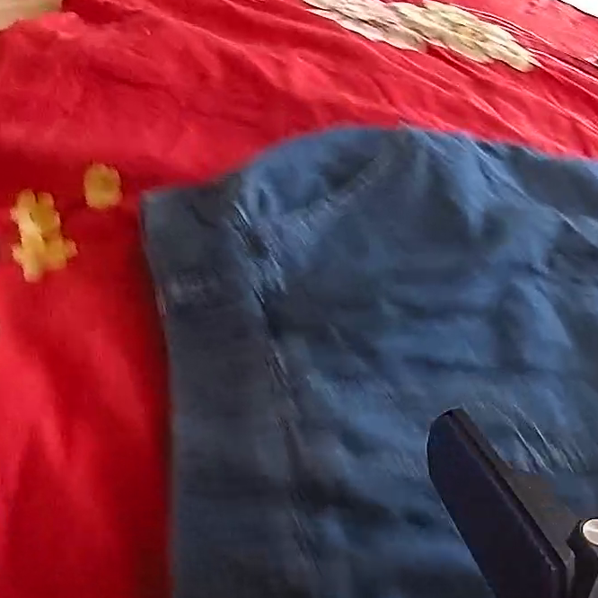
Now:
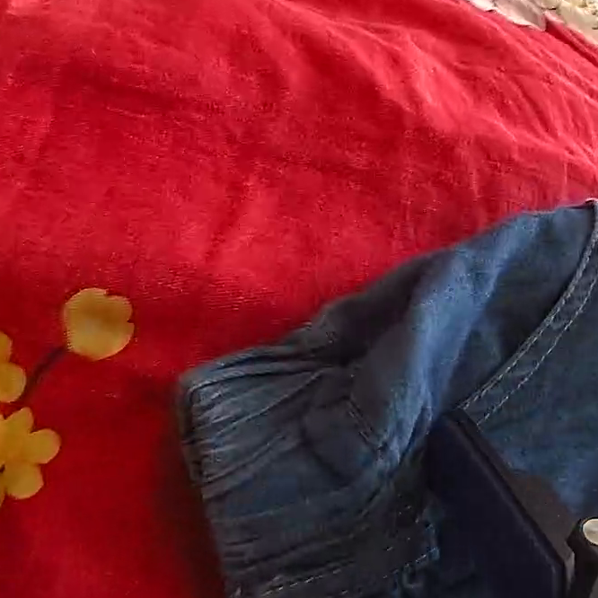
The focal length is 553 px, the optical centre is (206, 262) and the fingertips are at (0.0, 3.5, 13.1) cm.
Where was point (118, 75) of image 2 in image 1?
[117, 71]
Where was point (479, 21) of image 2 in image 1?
[357, 46]
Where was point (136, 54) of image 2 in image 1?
[127, 61]
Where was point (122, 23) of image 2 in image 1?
[120, 45]
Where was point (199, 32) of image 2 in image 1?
[163, 51]
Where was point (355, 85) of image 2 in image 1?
[249, 77]
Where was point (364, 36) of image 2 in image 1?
[264, 53]
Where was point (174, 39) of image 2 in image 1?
[149, 54]
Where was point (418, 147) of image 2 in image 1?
[286, 108]
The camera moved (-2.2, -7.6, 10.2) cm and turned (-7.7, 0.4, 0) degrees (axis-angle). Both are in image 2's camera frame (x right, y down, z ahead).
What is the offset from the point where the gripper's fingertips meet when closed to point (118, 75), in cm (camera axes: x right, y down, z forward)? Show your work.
Same point in image 1: (117, 71)
Lens distortion: too large to triangulate
Depth ≈ 13.6 cm
Right of the camera ≈ -2.3 cm
Down from the camera ≈ -4.8 cm
Offset = (right, down, depth) − fingertips = (-2.3, -4.8, 13.6) − (0.0, 3.5, 13.1) = (-2.3, -8.3, 0.5) cm
Between the fingers? no
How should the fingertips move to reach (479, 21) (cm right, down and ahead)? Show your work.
Same point in image 1: (357, 46)
Lens distortion: too large to triangulate
Depth ≈ 18.9 cm
Right of the camera ≈ 11.1 cm
Down from the camera ≈ -9.8 cm
Offset = (right, down, depth) − fingertips = (11.1, -9.8, 18.9) − (0.0, 3.5, 13.1) = (11.1, -13.3, 5.8) cm
Between the fingers? no
